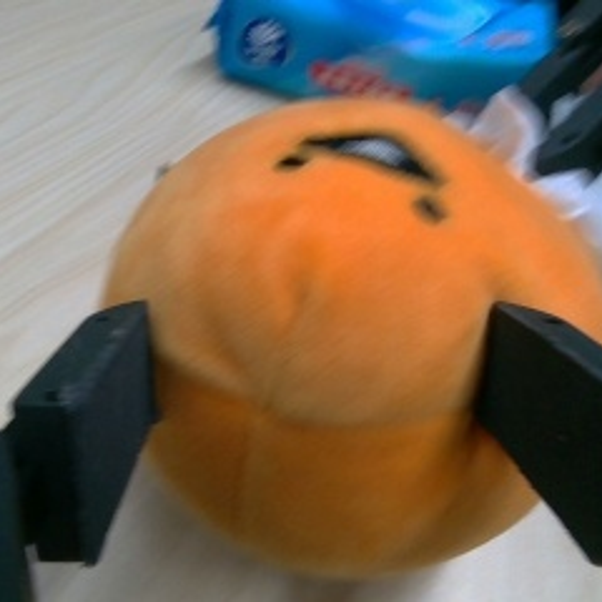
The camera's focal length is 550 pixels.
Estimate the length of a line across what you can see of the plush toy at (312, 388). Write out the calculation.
Real size ≈ 8.6 cm
Edges: (212, 526), (486, 151)
Apparent size = √((486 - 212)² + (526 - 151)²) = 464 px
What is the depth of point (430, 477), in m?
0.085
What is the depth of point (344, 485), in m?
0.083
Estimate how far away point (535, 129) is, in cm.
15.0
